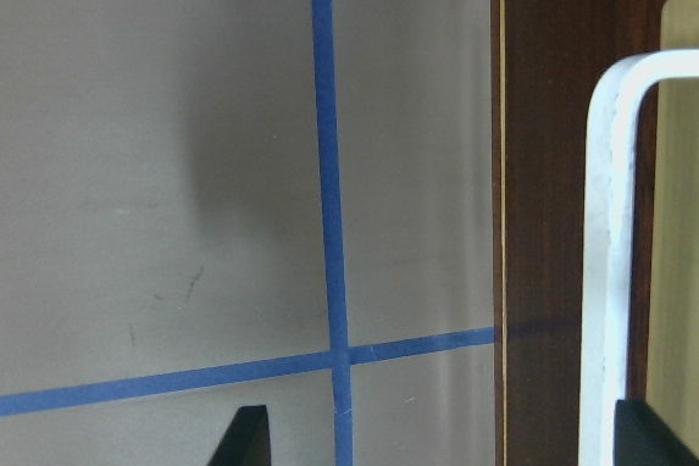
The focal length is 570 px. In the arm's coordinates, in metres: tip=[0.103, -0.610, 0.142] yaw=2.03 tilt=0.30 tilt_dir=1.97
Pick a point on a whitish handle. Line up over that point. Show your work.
Whitish handle: pixel (608, 284)
Spot straight below the gripper: (337, 287)
Offset right in the picture ≈ 0.048 m
Offset up in the picture ≈ 0.036 m
Picture right, in the arm's axes = (cos(yaw), sin(yaw)) = (cos(2.03), sin(2.03)) = (-0.443, 0.896)
Picture up, in the arm's axes = (-sin(yaw), cos(yaw)) = (-0.896, -0.443)
Move = offset right × picture right + offset up × picture up = 0.048 × (-0.443, 0.896) + 0.036 × (-0.896, -0.443) = (-0.054, 0.027) m
Target = tip + move = (0.103, -0.610) + (-0.054, 0.027) = (0.049, -0.583) m
Distance to move = √((-0.054)² + 0.027²) = 0.060 m
Lined up to begin with (within 0.02 m)? 0.060 ≥ 0.02, so no
